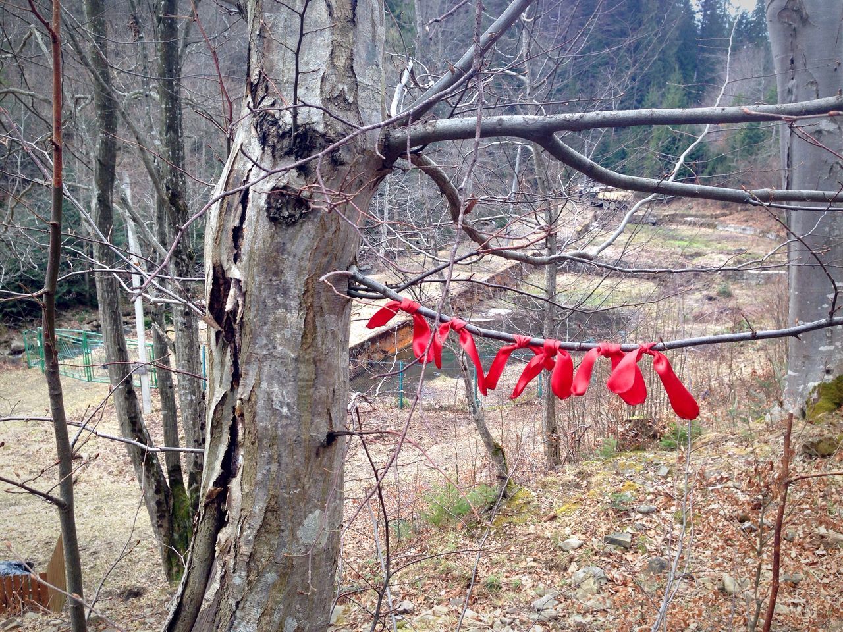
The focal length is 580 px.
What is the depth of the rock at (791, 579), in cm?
339.5
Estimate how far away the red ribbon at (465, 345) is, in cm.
204.3
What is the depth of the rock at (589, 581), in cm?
396.5
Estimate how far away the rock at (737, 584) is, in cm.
329.5
